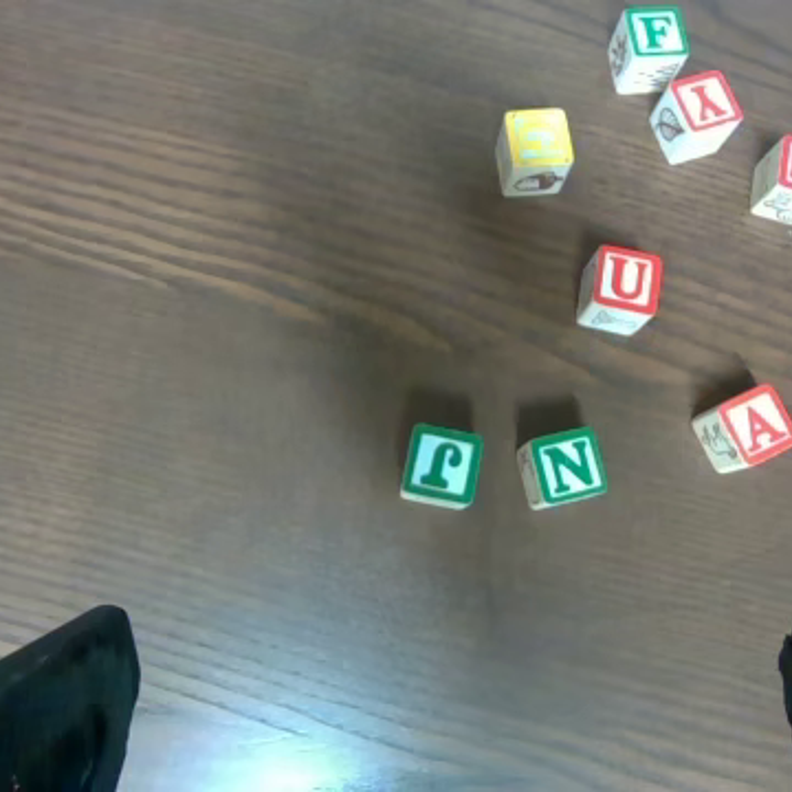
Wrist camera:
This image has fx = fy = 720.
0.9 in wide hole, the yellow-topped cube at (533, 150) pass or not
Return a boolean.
False

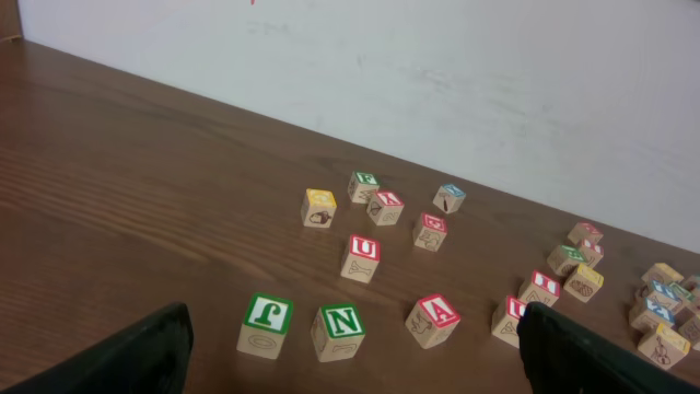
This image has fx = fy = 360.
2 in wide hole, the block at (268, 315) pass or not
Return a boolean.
True

